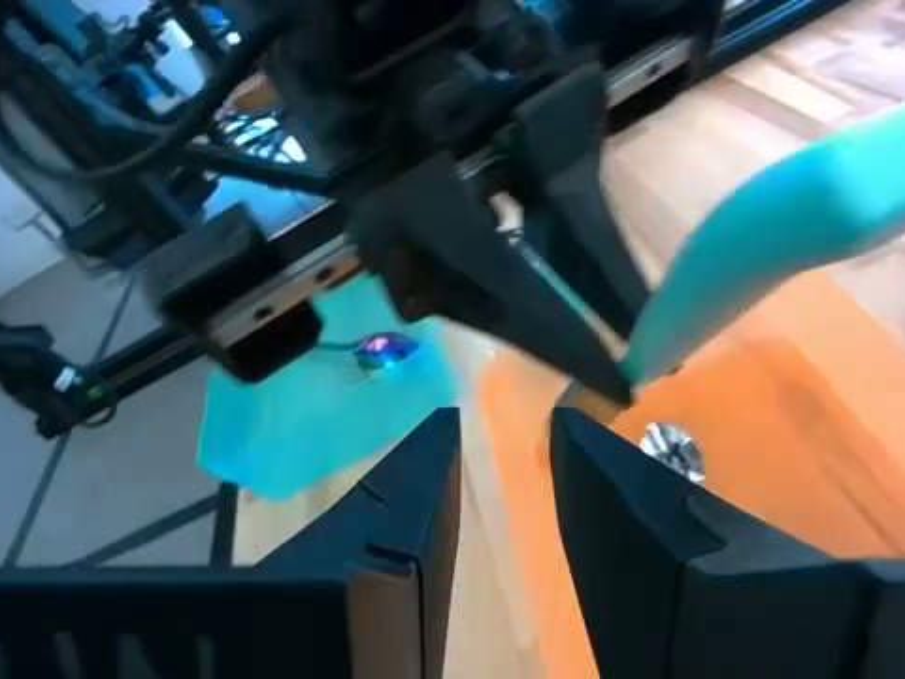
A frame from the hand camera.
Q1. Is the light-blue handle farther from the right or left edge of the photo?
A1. left

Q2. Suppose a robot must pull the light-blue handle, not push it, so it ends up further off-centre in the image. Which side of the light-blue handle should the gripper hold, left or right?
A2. right

